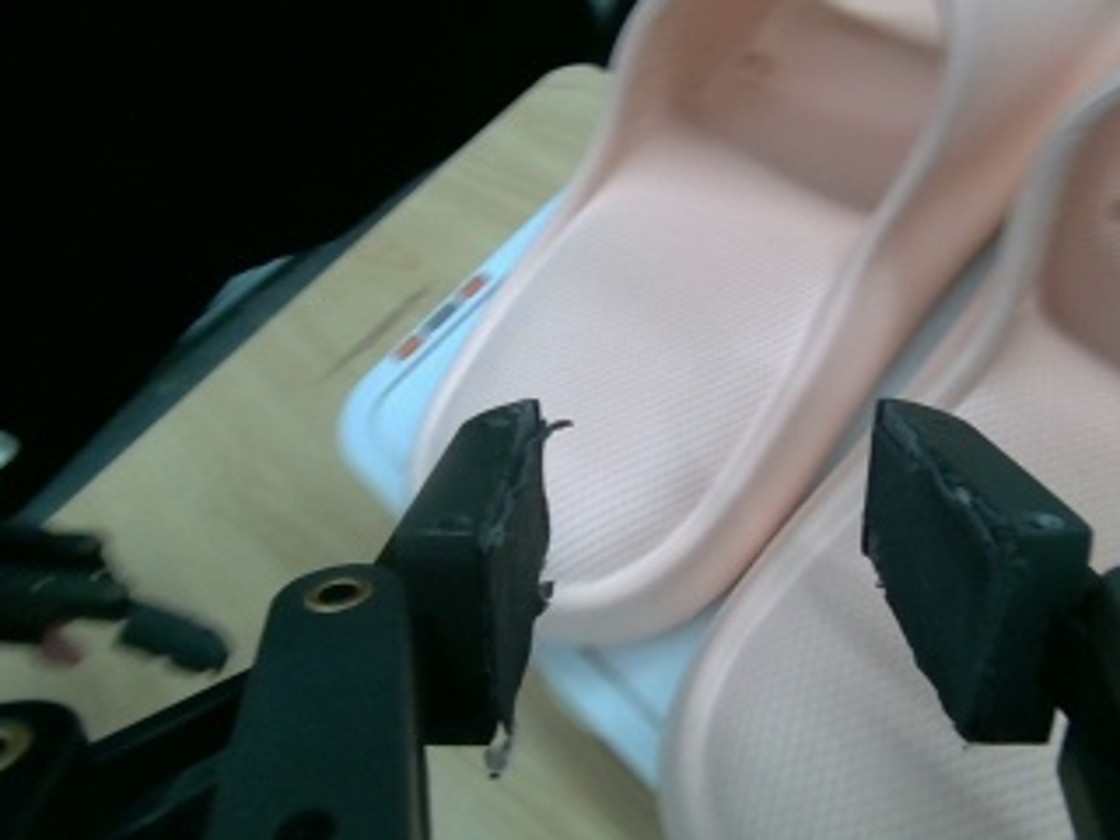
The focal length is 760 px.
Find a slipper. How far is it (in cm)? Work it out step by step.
Location: (789, 194)
Edge pixels: (595, 146), (891, 358)
Size in the image = sqrt((891 - 595)**2 + (358 - 146)**2) = 364 px
True size ~ 9.6 cm
Depth = focal length * true size / size in the image = 760 * 9.6 / 364 = 20.0 cm
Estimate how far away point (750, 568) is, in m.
0.170
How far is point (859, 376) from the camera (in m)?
0.176
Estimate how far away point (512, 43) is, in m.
1.384
